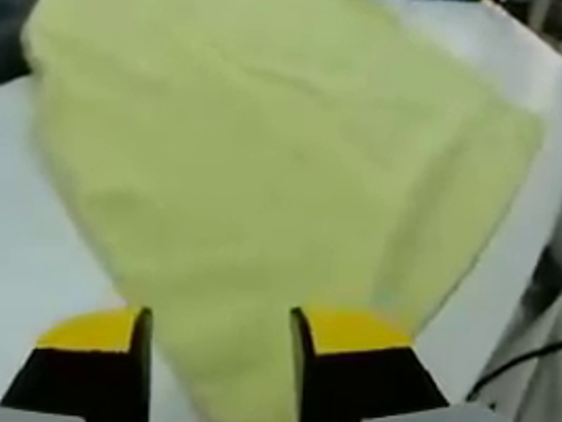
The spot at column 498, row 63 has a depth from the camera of 0.436 m.
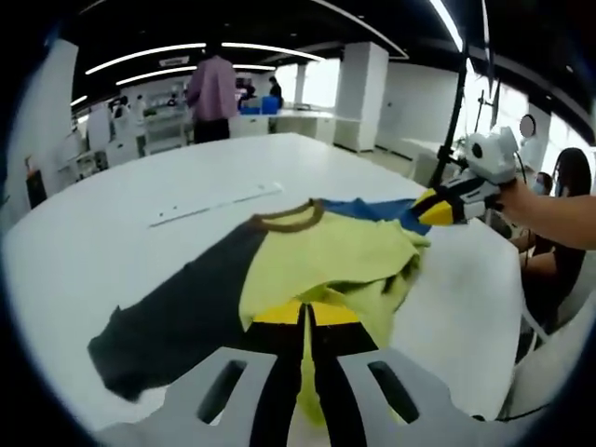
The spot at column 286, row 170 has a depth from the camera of 0.533 m.
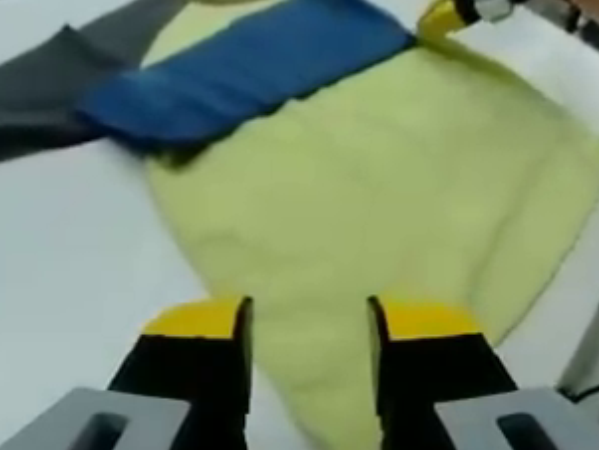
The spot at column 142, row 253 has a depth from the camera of 0.204 m.
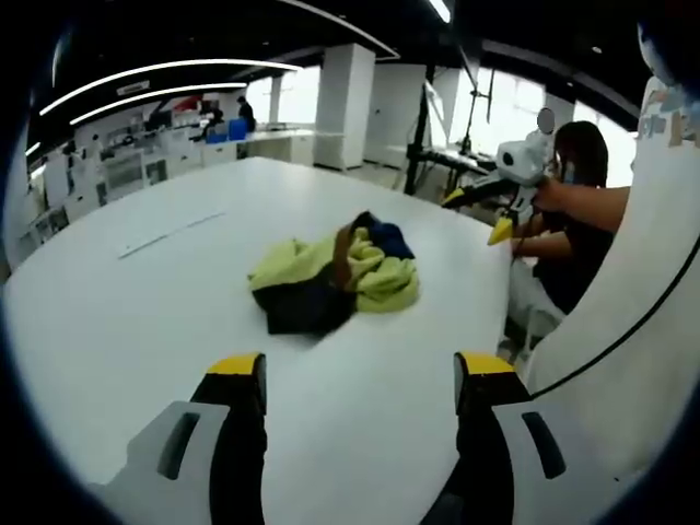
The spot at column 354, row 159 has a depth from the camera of 4.348 m.
